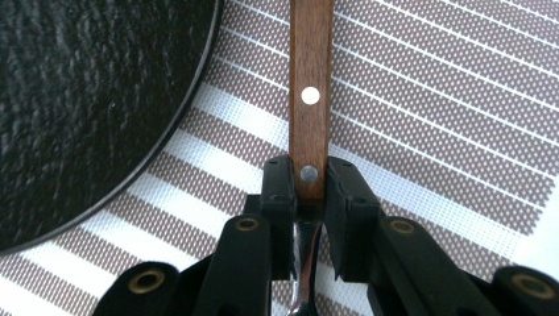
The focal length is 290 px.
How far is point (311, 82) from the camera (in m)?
0.084
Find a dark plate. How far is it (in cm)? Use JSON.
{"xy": [103, 59], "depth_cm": 11.6}
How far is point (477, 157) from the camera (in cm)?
11.5
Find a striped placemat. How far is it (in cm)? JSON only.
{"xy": [444, 74], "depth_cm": 11.8}
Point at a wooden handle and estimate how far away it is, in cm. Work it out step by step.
Pixel: (311, 59)
Edge pixels: (290, 100), (328, 100)
Apparent span = 328 - 290 = 38 px
Physical span ~ 1.1 cm
Depth = focal length * physical span / apparent span = 290 * 1.1 / 38 = 8.4 cm
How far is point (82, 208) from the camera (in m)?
0.100
